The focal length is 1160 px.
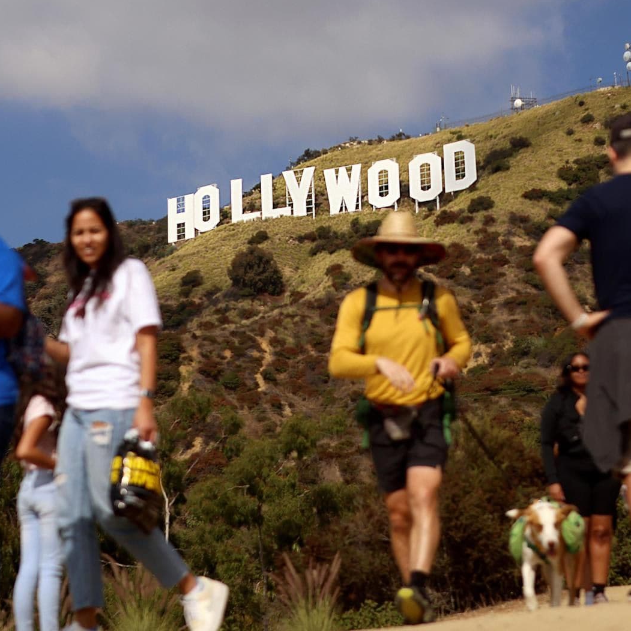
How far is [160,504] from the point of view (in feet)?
15.8

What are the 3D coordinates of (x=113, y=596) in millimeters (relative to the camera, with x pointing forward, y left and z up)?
(12525, 2177, -3023)

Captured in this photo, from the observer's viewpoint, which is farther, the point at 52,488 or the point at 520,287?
the point at 520,287

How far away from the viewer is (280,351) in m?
61.5

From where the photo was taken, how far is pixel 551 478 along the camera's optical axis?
332 inches

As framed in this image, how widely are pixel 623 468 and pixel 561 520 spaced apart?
320 centimetres

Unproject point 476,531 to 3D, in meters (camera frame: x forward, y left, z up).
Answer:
(23.13, -3.20, -4.30)

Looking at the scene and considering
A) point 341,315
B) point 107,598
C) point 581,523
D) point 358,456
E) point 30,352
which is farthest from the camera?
point 358,456

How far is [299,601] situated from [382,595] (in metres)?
16.3

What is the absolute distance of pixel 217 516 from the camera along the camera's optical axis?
2654cm

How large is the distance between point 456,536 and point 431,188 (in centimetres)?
5778

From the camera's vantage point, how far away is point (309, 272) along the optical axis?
2962 inches

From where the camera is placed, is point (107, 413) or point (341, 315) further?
point (341, 315)

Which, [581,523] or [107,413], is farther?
[581,523]

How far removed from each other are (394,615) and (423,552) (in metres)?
14.7

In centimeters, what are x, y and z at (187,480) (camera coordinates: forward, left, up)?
(3572, 394, -505)

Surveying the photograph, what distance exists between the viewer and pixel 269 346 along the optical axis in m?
62.9

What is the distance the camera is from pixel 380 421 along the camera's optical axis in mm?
5772

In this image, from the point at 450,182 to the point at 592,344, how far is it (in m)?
74.3

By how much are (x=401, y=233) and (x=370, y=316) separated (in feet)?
1.50

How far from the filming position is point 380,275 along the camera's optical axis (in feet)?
237

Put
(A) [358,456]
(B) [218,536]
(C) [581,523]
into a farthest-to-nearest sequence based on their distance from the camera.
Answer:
1. (A) [358,456]
2. (B) [218,536]
3. (C) [581,523]

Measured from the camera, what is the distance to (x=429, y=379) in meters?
5.70
